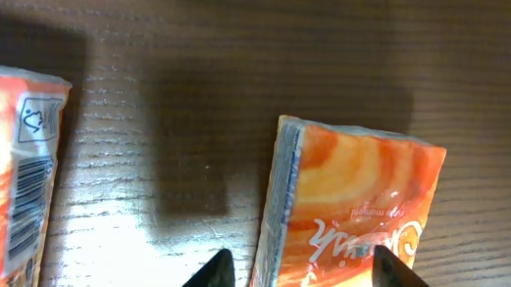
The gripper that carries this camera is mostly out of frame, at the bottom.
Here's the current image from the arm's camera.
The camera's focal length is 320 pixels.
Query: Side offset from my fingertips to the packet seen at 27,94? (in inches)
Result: It's 2.4 inches to the left.
